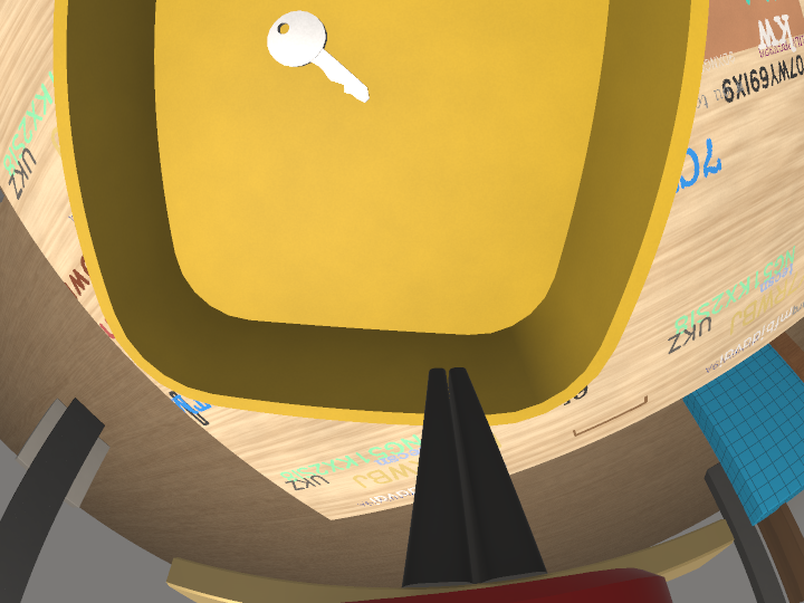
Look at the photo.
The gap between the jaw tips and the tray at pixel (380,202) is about 7 cm.
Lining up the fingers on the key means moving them 4 cm to the left and 8 cm up.
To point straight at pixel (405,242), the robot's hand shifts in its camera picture up.
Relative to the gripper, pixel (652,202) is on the right.
